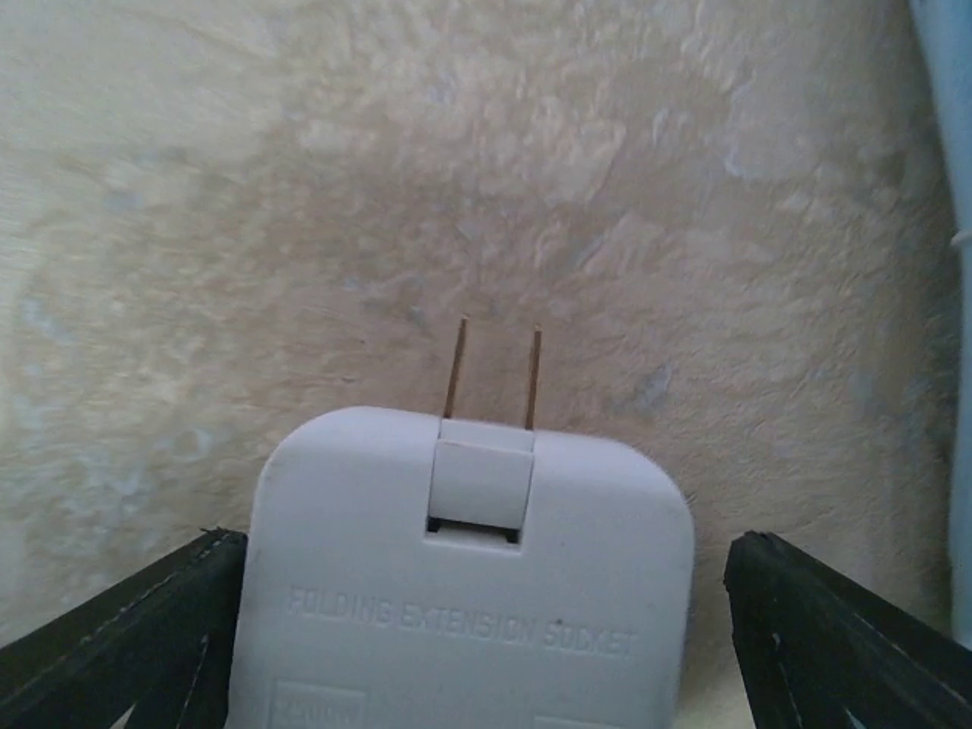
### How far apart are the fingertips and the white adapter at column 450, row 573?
15mm

